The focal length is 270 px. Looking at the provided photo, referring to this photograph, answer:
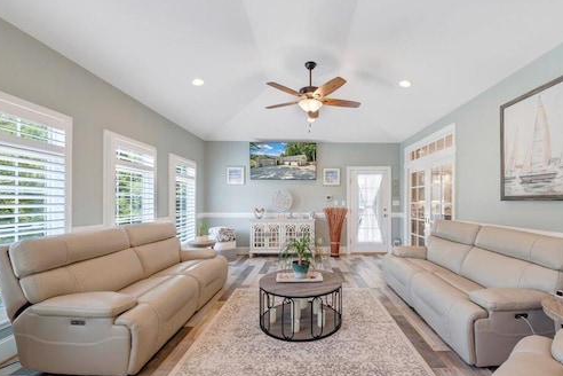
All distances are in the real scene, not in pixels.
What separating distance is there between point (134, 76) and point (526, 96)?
4.37 m

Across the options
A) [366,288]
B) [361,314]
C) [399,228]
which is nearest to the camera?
[361,314]

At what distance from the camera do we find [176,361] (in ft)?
7.48

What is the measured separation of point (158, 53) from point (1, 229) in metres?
2.19

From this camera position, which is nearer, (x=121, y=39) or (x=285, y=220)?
(x=121, y=39)

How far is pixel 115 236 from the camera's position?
3059mm

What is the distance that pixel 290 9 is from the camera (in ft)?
9.31

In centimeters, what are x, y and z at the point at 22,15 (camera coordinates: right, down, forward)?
(-201, -135, 251)

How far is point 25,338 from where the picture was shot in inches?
86.1

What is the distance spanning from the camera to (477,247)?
2863 millimetres

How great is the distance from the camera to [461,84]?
3.33 meters

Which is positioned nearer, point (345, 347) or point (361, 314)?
point (345, 347)

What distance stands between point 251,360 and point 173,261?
1.96m

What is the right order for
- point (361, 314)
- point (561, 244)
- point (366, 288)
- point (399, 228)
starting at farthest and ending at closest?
point (399, 228) → point (366, 288) → point (361, 314) → point (561, 244)

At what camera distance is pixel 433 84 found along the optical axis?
3.57 metres

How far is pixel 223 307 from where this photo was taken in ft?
10.9

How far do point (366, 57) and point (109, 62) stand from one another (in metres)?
2.94

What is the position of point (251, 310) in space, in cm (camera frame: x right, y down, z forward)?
(-33, 145, 322)

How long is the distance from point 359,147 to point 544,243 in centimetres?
454

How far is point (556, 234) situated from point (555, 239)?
33cm

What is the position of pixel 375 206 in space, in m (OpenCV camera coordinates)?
(2.28, 0.46, 6.20)

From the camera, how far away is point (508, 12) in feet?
7.21

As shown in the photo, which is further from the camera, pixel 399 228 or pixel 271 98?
pixel 399 228
